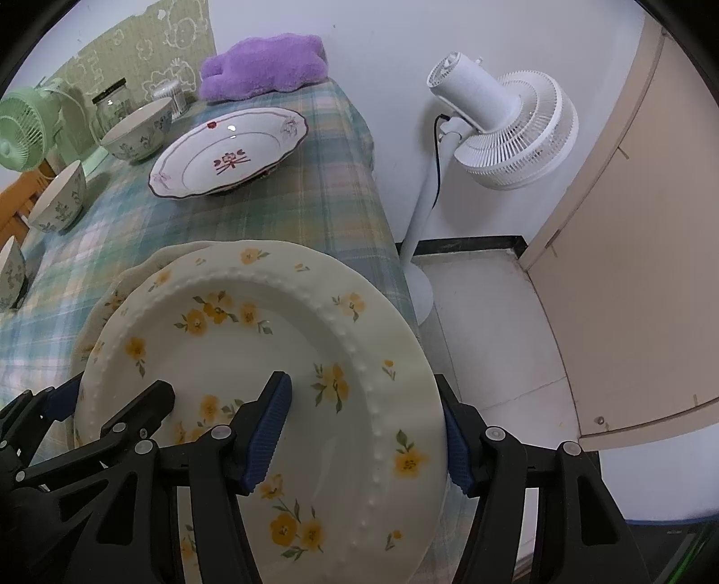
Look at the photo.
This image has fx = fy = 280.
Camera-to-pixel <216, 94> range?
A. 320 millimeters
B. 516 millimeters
A

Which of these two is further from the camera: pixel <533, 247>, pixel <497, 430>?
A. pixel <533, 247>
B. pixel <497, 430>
A

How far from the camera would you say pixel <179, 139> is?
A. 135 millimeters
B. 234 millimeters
B

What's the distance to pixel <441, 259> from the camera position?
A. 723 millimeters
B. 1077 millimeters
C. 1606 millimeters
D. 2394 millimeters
B

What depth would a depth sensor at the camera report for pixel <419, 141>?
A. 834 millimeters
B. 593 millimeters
B

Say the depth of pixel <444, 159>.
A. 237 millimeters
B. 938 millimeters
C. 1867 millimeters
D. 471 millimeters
D

